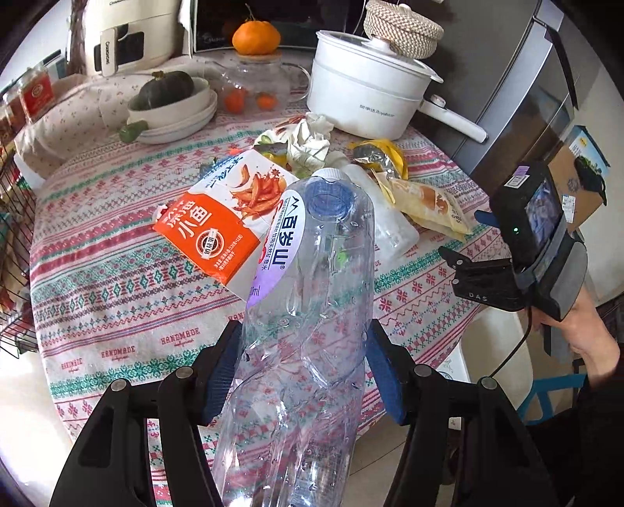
Given point column 280, row 329 and the table at column 117, row 296, return the one closer to the camera. Depth-wise, of point column 280, row 329 and the table at column 117, row 296, the nearer is point column 280, row 329.
How far away does point column 291, row 304 sit from the point where this was shot? From where the picture was taken, point column 291, row 304 is about 3.8 inches away.
I wonder if point column 436, row 228 is further away from the camera than point column 245, row 350. Answer yes or no. yes
In this picture, how far from the camera is point column 349, row 283? Point column 349, row 283 appears at a camera distance of 4.1 inches.
